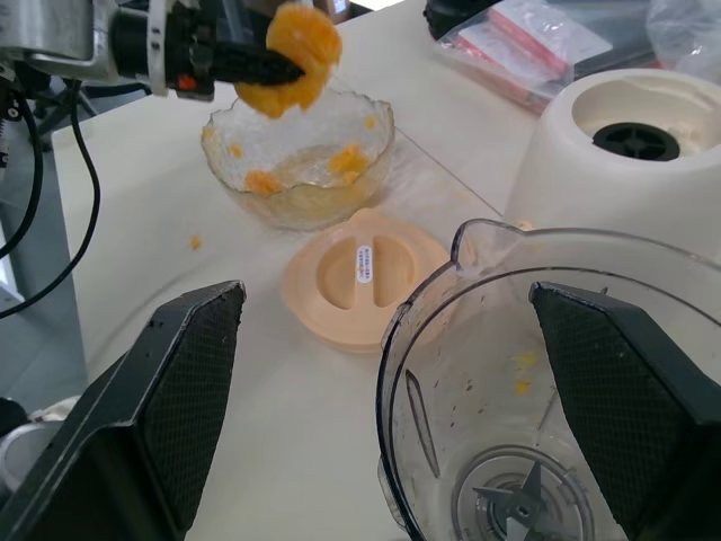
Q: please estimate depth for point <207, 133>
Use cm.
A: 41.9 cm
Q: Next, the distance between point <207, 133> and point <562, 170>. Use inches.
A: 12.4 in
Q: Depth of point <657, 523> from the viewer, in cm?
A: 6.4 cm
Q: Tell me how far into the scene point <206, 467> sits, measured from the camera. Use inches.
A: 3.0 in
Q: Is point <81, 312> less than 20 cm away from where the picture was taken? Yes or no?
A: No
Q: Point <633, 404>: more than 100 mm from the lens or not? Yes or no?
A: No
